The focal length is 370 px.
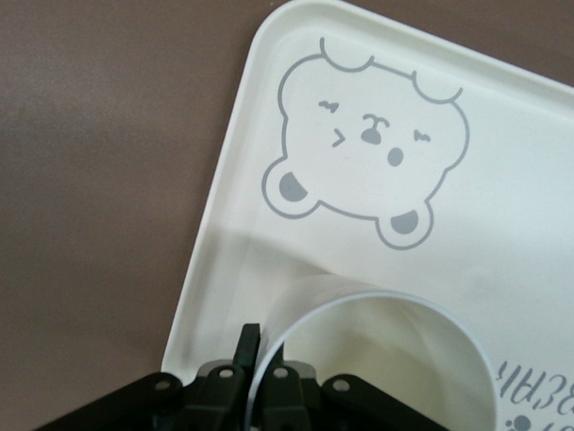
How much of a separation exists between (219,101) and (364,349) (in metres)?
0.15

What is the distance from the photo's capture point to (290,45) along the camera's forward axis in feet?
0.59

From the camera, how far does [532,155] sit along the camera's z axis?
0.20 metres

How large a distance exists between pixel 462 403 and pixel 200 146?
163 millimetres

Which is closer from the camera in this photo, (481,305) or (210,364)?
(210,364)

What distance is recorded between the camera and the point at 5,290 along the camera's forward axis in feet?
0.60

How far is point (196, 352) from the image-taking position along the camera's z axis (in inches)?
7.43

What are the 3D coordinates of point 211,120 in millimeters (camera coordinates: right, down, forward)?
(-38, -48, 184)

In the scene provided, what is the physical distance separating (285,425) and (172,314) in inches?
4.67

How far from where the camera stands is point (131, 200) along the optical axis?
0.18m

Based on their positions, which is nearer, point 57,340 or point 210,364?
point 210,364

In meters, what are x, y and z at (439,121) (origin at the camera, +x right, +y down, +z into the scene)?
(0.079, -0.049, 0.190)

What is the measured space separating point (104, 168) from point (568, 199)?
249 millimetres

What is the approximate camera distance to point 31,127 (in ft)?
0.58

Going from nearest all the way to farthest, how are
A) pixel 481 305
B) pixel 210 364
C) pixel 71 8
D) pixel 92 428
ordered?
pixel 92 428, pixel 210 364, pixel 71 8, pixel 481 305

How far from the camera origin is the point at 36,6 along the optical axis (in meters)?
0.17

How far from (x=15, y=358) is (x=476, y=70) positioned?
11.00 inches

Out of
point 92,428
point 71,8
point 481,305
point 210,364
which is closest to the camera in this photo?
point 92,428

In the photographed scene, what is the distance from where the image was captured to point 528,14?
0.19 meters

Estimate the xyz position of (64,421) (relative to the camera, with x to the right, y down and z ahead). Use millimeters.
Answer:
(-60, 55, 96)

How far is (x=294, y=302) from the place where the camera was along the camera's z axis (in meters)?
0.16

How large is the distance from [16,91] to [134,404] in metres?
0.16
